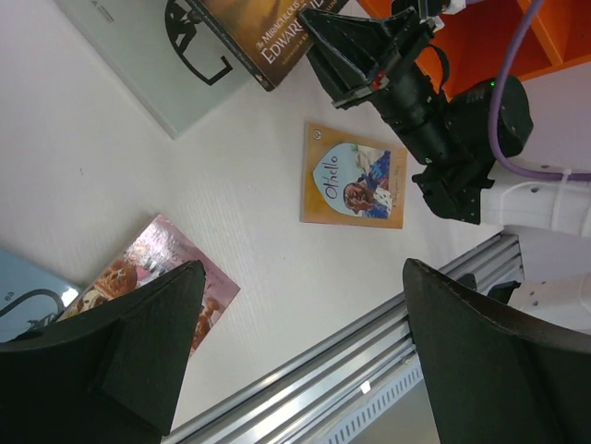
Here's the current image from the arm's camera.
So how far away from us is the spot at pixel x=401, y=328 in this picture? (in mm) 579 millimeters
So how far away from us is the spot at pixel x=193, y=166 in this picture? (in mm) 385 millimeters
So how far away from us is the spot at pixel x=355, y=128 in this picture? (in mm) 524 millimeters
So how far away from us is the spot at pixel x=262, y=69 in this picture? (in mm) 287 millimeters
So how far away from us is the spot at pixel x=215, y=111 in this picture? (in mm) 399 millimeters
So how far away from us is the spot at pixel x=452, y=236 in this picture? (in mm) 664 millimeters
